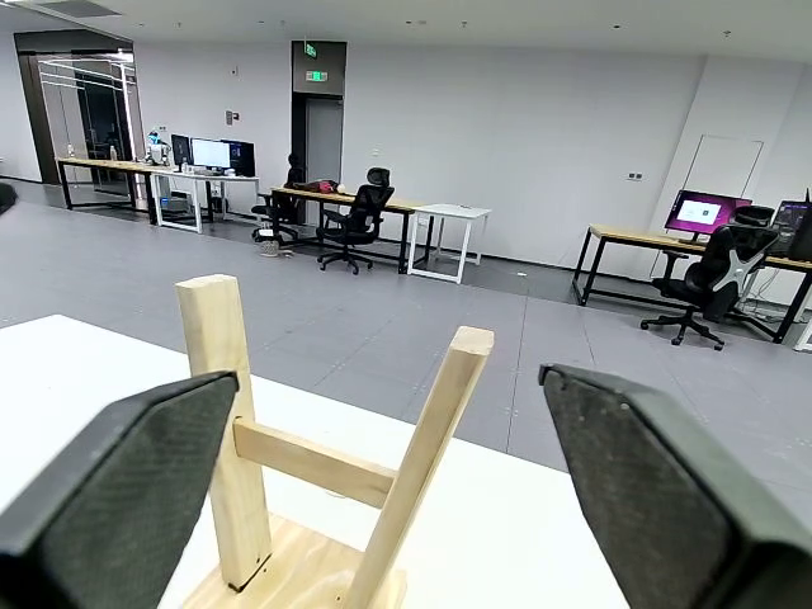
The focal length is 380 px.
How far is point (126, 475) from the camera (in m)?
0.061
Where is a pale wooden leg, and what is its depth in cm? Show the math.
Position in the image: (470, 349)
Edges: (402, 462), (432, 476)
Size in pixels = √((432 − 402)² + (476 − 462)²) = 33 px
True size ≈ 1.4 cm
Depth = focal length × true size / size in pixels = 380 × 1.4 / 33 = 16.1 cm
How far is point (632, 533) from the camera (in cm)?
6.6
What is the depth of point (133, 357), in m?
0.545
